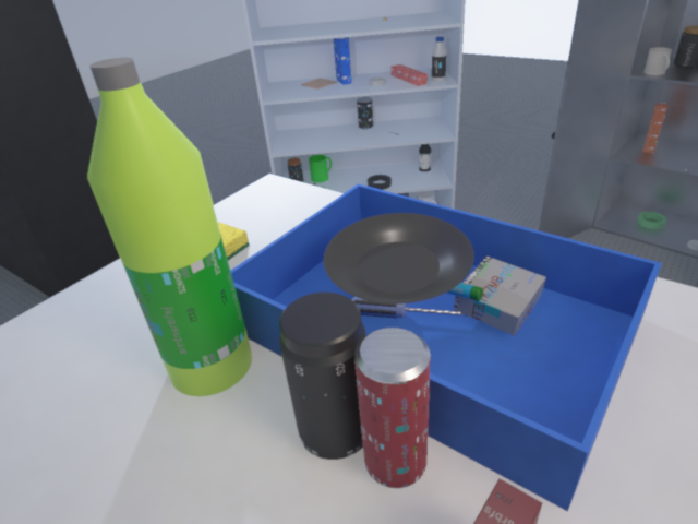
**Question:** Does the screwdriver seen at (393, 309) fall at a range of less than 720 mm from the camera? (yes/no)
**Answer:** yes

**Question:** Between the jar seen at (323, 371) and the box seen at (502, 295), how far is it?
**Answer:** 254 mm

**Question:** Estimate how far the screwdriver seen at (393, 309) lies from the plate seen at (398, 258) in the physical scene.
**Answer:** 59 mm

